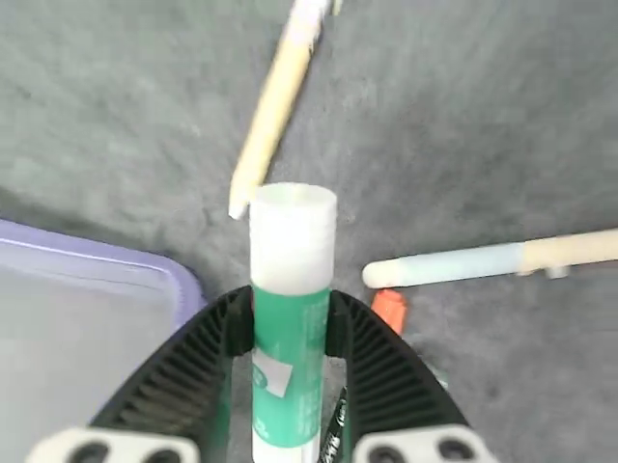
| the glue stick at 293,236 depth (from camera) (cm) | 10.3 |
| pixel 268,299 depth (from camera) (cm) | 11.2 |
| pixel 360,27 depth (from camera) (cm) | 16.7 |
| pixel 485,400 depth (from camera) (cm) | 19.8 |
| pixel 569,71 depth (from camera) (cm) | 17.0 |
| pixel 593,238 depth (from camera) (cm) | 17.8 |
